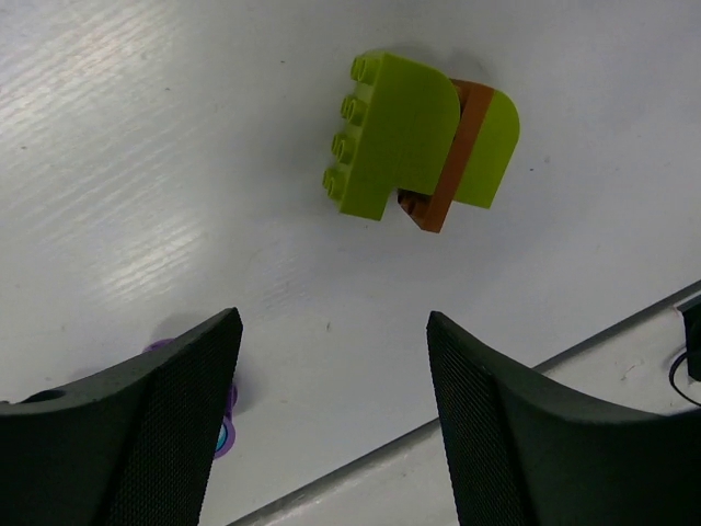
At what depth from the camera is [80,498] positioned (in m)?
0.066

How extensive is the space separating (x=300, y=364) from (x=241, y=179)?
11.3 cm

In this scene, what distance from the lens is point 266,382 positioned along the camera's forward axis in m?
0.251

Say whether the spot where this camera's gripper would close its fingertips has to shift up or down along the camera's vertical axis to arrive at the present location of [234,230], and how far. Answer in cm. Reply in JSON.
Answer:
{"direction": "up", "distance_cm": 3.4}

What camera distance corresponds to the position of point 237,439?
0.267m

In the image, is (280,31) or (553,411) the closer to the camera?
(553,411)

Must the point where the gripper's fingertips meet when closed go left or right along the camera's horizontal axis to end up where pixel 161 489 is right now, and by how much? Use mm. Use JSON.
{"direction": "left", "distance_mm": 33}

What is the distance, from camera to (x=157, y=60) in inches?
6.59

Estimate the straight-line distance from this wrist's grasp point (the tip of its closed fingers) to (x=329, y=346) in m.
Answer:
0.102

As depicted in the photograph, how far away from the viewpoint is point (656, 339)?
0.291 meters

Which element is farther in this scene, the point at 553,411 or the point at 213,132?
the point at 213,132

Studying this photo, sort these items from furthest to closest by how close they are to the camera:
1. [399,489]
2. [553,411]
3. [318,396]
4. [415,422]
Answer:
[399,489], [415,422], [318,396], [553,411]

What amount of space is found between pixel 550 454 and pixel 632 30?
0.219 m

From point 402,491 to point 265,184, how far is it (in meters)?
0.249

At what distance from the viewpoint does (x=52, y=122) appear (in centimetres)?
17.0

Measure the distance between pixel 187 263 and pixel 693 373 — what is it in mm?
357

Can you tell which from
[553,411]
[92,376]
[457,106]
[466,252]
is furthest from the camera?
[466,252]

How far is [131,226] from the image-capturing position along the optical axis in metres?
0.195

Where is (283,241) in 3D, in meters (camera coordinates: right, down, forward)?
(-0.032, -0.012, 0.212)

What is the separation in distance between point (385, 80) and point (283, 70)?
0.047 m

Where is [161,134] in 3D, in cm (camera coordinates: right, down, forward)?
(-7.9, -5.5, 18.0)

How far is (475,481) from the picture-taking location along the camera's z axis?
0.092m

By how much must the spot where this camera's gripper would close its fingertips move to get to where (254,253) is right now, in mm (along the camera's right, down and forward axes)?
(-41, -24, 63)

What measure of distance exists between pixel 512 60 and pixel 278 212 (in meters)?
0.127

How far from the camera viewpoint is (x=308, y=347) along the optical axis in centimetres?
24.5

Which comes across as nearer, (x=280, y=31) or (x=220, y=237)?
(x=280, y=31)

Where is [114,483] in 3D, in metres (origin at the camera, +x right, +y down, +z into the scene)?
(-0.040, 0.037, 0.072)
